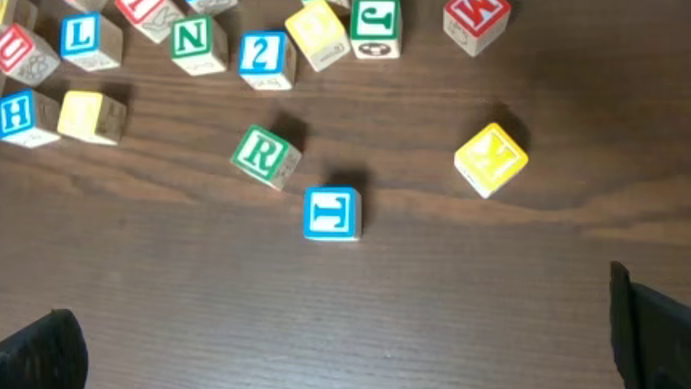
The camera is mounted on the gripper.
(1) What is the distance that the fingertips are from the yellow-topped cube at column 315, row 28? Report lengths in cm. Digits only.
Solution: 26.7
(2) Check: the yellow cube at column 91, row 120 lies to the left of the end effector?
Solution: yes
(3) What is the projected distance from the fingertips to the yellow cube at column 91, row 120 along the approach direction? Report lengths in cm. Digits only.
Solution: 25.7
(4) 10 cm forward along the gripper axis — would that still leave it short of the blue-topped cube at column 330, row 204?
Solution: yes
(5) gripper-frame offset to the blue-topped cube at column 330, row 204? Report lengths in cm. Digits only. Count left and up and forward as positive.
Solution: +0.4, -8.5, +19.6
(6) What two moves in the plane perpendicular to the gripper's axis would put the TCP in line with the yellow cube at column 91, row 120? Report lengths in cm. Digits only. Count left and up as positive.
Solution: +16.7, -5.6
